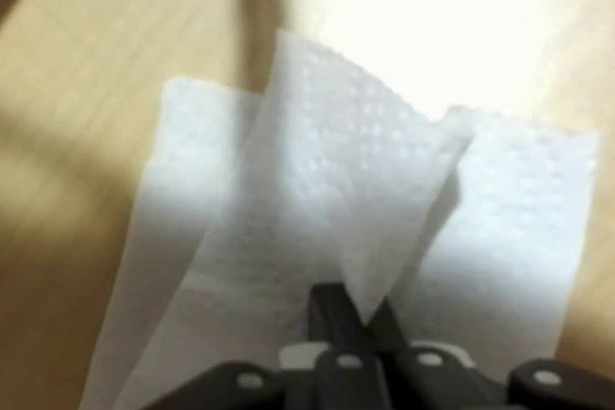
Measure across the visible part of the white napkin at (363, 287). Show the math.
Physical size ≈ 10.9 cm
Opposite edges: (130, 225), (557, 339)
Apparent size = √((557 − 130)² + (339 − 225)²) = 442 px
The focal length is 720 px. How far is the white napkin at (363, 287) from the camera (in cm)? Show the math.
Depth = focal length × physical size / apparent size = 720 × 10.9 / 442 = 17.8 cm
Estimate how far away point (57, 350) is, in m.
0.203
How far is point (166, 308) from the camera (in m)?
0.187
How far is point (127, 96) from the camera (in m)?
0.195
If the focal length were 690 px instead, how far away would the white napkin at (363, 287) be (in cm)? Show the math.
Depth = focal length × physical size / apparent size = 690 × 10.9 / 442 = 17.0 cm
